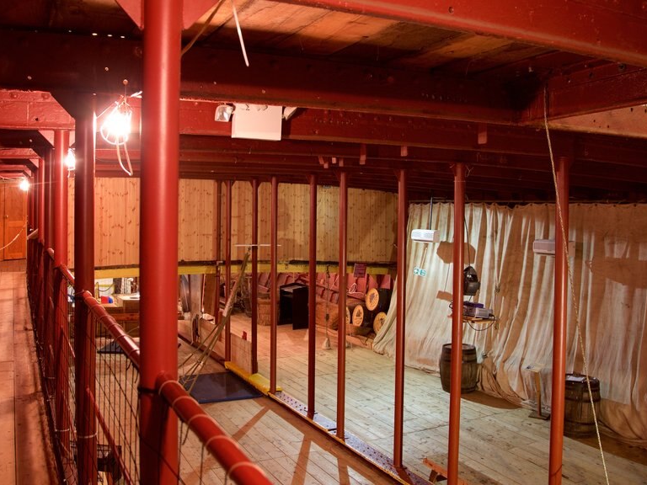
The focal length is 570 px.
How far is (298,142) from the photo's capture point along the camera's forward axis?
5.94m

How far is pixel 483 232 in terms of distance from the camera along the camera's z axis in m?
11.0

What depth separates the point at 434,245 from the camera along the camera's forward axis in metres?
12.1

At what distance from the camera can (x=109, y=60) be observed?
2.68 meters

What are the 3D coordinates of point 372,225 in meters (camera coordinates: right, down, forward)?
(1.23, -0.43, 14.21)

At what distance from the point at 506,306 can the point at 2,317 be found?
26.2 ft

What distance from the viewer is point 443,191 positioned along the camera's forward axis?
1170cm

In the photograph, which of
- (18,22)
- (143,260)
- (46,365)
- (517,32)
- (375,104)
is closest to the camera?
(143,260)

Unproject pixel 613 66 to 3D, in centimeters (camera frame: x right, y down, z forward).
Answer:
(157, -95, 311)

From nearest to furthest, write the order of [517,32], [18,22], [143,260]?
[143,260], [517,32], [18,22]

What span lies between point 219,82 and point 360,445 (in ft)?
18.6

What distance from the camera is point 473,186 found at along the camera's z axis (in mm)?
9679

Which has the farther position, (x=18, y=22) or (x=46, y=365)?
(x=46, y=365)

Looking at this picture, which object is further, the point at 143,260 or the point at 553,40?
the point at 553,40

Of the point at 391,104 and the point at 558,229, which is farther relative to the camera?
the point at 558,229

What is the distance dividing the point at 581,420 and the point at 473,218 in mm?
4424

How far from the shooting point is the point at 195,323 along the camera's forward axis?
1270 centimetres

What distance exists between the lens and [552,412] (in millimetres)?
4773

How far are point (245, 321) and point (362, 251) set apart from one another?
451 cm

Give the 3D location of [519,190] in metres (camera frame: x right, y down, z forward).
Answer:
(3.45, -0.92, 10.11)

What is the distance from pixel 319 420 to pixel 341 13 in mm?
6746

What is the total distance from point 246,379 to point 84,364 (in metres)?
7.66

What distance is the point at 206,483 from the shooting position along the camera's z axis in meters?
6.16
